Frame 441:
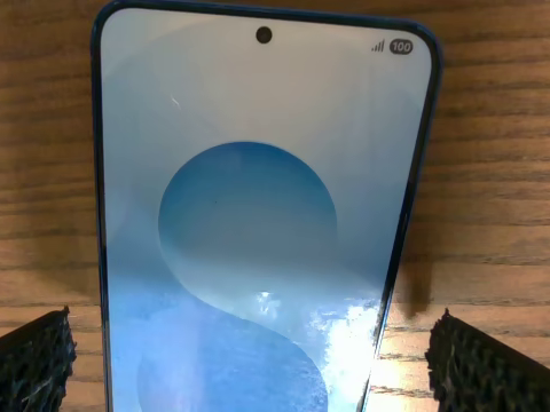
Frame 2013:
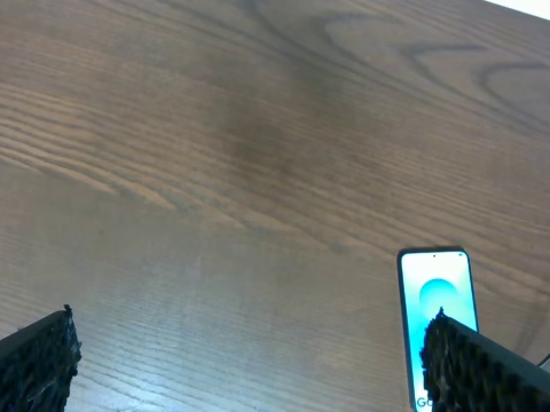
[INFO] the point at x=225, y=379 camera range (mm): 347
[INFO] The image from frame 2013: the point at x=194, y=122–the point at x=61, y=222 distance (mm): 165
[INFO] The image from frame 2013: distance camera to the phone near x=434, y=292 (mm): 384
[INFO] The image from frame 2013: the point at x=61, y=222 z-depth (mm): 348
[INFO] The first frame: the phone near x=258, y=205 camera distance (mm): 88
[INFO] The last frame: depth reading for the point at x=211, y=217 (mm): 372
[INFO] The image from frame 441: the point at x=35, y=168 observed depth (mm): 94
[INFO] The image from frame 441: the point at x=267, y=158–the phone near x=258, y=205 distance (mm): 11
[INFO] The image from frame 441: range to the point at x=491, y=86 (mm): 88
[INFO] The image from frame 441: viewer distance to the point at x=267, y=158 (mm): 85
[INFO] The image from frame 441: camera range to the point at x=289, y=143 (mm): 84
